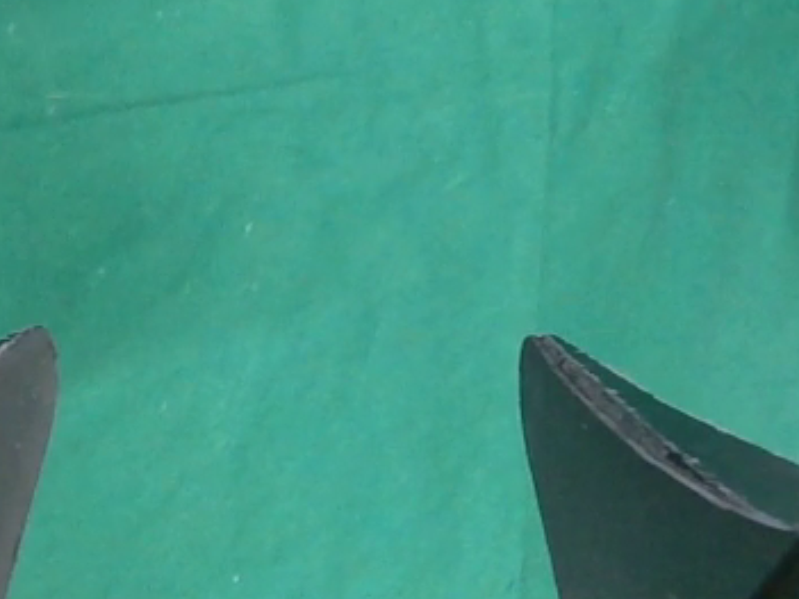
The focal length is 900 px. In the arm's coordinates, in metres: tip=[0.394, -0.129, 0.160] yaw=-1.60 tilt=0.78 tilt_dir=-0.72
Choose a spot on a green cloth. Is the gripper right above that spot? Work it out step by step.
Green cloth: pixel (297, 48)
Spot straight below the gripper: (57, 178)
Error right in the picture: about 0.081 m
Error up in the picture: about 0.033 m
Picture right, in the arm's axes = (cos(yaw), sin(yaw)) = (cos(-1.60), sin(-1.60)) = (-0.029, -1.000)
Picture up, in the arm's axes = (-sin(yaw), cos(yaw)) = (1.000, -0.029)
Move = error right * picture right + error up * picture up = 0.081 * (-0.029, -1.000) + 0.033 * (1.000, -0.029) = (0.031, -0.082) m
Target = tip + move = (0.394, -0.129) + (0.031, -0.082) = (0.425, -0.211) m
Length of the move = sqrt(0.031^2 + (-0.082)^2) = 0.088 m
Lined up (within 0.02 m)? 0.088 >= 0.02, so no
